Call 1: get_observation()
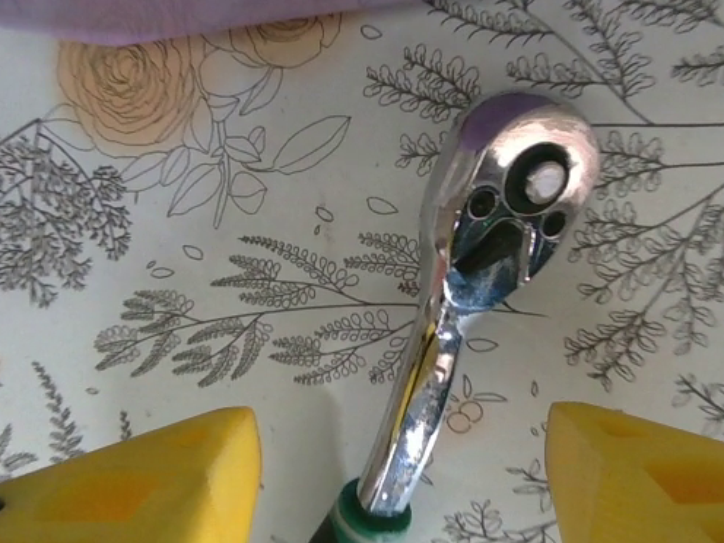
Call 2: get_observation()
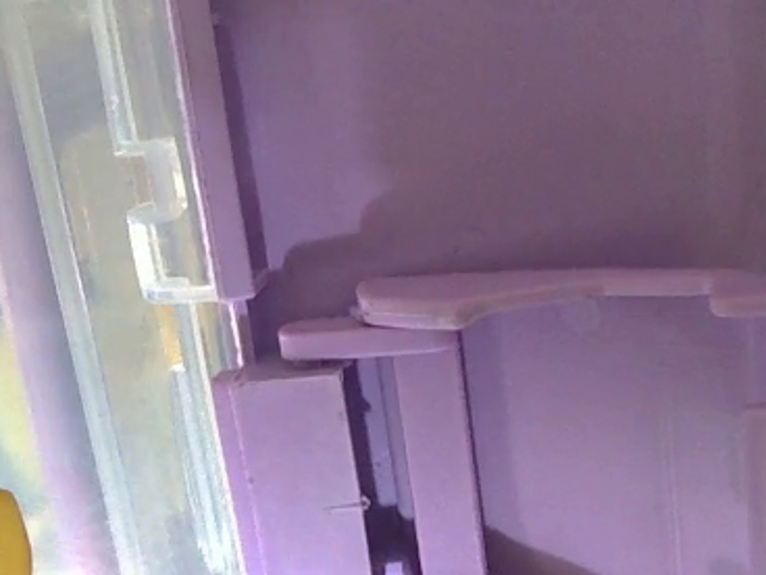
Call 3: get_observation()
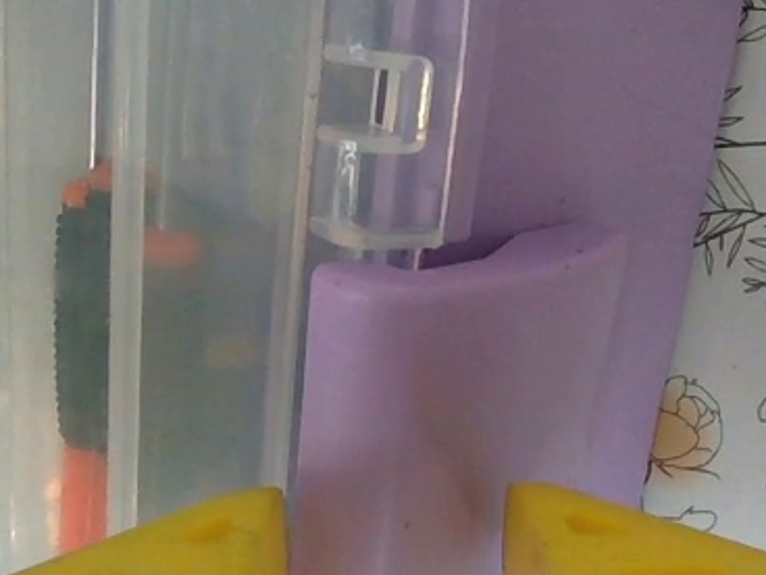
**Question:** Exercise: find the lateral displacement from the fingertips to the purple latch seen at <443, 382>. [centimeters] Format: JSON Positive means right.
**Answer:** {"right_cm": 0.5}

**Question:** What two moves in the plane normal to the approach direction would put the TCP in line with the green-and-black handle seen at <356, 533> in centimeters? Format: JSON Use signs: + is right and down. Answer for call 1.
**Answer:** {"right_cm": -0.9, "down_cm": 3.3}

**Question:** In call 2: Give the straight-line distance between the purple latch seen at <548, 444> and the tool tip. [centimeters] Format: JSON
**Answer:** {"value_cm": 2.1}

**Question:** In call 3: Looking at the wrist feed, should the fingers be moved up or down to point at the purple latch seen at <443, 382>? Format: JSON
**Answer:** {"value": "up"}

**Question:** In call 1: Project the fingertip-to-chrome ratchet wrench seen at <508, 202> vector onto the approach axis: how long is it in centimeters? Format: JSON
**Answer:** {"value_cm": 2.3}

